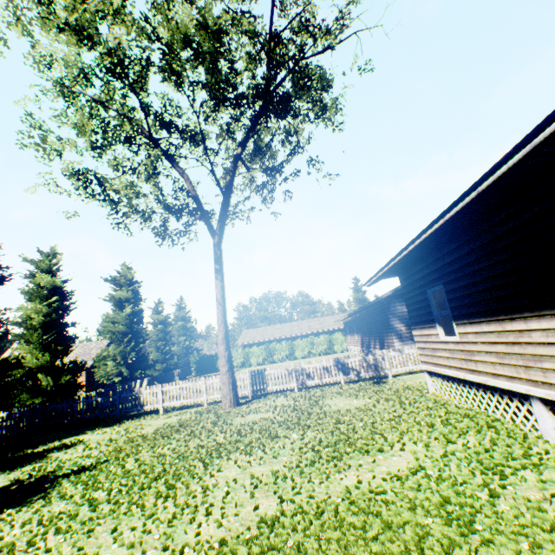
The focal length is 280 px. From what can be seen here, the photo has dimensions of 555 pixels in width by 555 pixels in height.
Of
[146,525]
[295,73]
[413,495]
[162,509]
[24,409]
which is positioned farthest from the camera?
[24,409]

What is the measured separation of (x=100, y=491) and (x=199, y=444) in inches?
103

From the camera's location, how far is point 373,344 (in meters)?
24.0

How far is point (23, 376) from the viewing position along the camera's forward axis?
18484 mm

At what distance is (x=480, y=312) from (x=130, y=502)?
27.7 ft

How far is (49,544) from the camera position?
451 centimetres

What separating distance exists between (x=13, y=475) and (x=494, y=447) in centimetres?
1266

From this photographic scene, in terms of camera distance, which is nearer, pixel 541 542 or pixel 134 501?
pixel 541 542

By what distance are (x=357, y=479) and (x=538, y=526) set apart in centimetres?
238

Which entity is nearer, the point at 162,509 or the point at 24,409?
the point at 162,509

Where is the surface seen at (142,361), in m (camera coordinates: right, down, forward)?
(-14.08, 8.74, 28.98)

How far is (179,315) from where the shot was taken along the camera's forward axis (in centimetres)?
4341

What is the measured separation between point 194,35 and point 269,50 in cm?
378

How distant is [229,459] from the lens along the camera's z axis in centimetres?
686

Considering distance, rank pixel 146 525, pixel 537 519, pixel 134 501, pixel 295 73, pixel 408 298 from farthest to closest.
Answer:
pixel 295 73
pixel 408 298
pixel 134 501
pixel 146 525
pixel 537 519

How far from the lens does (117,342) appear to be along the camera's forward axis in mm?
28641

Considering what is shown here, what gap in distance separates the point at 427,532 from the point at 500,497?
4.45 ft

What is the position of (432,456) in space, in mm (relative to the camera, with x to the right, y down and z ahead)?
(2966, 3431, 5316)

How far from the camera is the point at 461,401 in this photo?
814 cm

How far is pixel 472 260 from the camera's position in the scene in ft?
21.2

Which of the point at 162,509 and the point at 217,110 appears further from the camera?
the point at 217,110

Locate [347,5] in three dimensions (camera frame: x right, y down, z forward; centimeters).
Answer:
(364, -1419, 1448)

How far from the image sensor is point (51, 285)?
20609 mm
